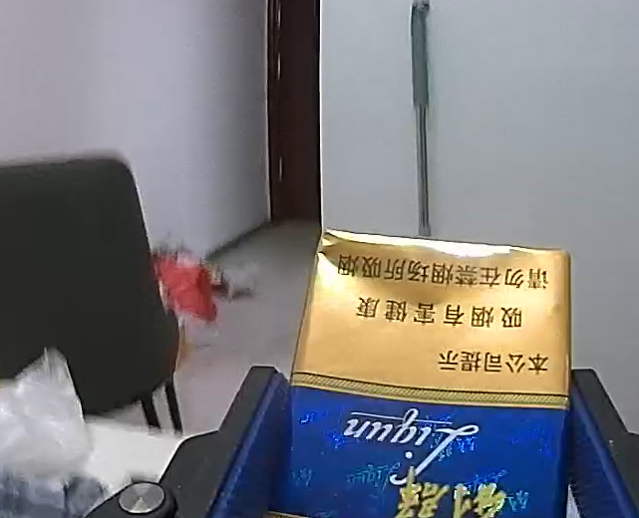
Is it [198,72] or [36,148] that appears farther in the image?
[198,72]

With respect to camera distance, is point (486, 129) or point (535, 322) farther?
point (486, 129)

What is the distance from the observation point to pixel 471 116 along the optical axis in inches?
50.18

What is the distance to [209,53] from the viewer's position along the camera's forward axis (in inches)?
131.70

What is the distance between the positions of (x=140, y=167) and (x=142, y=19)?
0.71 metres

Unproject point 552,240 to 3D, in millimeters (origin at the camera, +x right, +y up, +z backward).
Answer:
(514, 38, -1287)

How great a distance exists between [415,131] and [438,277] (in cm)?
124.7

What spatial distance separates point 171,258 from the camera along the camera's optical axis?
2.65 m

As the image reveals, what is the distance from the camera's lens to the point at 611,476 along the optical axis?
0.268 feet

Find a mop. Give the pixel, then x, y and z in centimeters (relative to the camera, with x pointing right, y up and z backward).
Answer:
(422, 116), at (21.8, 30.9, -128.6)

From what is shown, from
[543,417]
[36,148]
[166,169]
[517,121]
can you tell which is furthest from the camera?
[166,169]

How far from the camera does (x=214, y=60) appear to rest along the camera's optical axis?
3427 millimetres

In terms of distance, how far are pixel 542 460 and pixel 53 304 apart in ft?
3.60

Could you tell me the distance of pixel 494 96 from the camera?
124.7 centimetres

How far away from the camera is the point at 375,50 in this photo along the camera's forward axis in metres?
1.30

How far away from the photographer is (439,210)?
1.35 meters

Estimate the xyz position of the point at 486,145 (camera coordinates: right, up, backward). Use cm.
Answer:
(36.1, 24.6, -128.1)

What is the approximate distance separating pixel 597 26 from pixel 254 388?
1293mm
